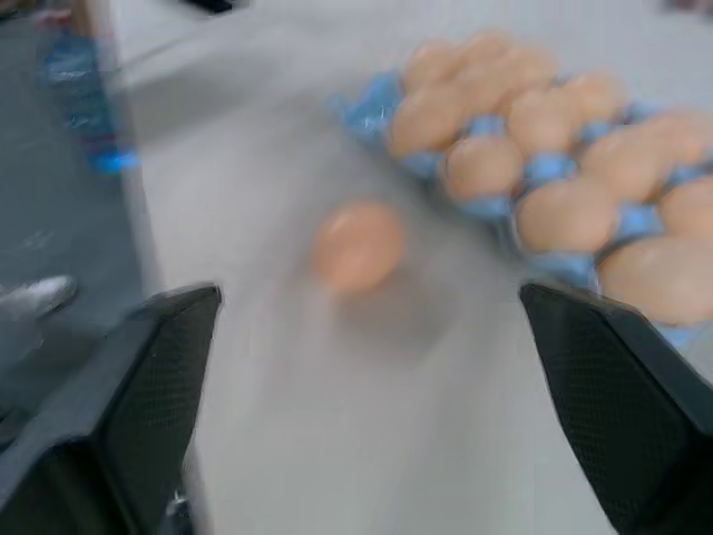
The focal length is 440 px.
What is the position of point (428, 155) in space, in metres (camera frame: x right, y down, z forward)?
(0.043, -0.062, 0.242)

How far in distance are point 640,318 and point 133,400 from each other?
8.0 centimetres

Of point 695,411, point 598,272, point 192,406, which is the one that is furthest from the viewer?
point 598,272

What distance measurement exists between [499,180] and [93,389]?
0.657ft

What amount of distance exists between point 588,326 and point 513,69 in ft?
0.800

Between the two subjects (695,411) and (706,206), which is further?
(706,206)

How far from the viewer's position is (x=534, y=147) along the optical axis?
0.232 m

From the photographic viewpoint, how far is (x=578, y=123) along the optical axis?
0.244 m

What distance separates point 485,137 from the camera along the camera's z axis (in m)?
0.227

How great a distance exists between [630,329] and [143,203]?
26.4 centimetres

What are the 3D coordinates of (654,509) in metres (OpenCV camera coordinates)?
(0.043, 0.034, 0.061)

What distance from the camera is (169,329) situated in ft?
0.237

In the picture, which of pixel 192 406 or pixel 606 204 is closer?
pixel 192 406

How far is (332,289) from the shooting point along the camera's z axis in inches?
7.87

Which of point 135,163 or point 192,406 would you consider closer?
point 192,406

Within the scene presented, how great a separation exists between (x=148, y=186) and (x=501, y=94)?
0.224 meters

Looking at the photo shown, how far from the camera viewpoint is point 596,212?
19.1 cm

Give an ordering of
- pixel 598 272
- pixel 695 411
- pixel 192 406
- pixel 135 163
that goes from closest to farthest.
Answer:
1. pixel 695 411
2. pixel 192 406
3. pixel 598 272
4. pixel 135 163

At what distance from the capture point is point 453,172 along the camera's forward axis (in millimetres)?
221

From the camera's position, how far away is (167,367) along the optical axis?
0.233 feet

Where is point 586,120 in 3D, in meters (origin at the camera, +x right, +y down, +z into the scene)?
(0.136, -0.085, 0.251)

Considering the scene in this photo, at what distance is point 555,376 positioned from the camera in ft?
0.287
